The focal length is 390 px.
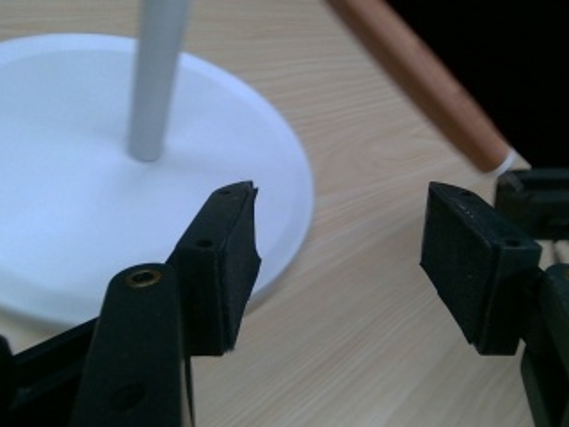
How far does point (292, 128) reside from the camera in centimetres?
30.3

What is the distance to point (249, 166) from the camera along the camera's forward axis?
24.9 centimetres

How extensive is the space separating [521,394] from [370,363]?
109 mm

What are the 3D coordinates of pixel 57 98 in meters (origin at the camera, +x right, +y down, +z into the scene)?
(-0.127, -0.065, 0.227)

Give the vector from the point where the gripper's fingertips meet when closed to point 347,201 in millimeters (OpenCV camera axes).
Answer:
(27, -10, 166)

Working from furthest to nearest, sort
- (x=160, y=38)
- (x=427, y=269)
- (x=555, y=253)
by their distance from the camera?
1. (x=555, y=253)
2. (x=160, y=38)
3. (x=427, y=269)

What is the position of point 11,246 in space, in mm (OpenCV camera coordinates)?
(-115, 14, 172)

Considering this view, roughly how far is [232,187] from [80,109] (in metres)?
0.167

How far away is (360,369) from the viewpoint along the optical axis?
20.3 centimetres

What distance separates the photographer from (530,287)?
0.073 metres

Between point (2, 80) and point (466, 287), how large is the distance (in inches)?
9.95

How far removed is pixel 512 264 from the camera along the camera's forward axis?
0.240ft

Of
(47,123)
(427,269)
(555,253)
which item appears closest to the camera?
(427,269)

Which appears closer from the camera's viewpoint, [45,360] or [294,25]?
[45,360]

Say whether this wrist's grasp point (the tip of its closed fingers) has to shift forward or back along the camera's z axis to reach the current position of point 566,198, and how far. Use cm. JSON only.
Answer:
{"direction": "forward", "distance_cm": 3.9}

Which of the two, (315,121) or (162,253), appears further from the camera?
(315,121)

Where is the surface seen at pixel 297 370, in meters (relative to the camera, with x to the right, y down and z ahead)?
(0.007, 0.078, 0.192)

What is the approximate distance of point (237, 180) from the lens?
23.8 centimetres

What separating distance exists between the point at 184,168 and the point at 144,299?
0.170 m

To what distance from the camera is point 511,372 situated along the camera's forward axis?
236 mm

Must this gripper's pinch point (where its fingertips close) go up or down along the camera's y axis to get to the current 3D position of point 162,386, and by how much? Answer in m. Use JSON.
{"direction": "down", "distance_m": 0.020}

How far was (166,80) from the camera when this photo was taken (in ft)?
0.616

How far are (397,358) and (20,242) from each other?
0.638 ft

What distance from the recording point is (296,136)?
0.916 feet

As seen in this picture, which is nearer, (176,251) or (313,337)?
(176,251)

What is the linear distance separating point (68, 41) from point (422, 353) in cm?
29.3

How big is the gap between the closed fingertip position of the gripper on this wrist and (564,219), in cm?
10.6
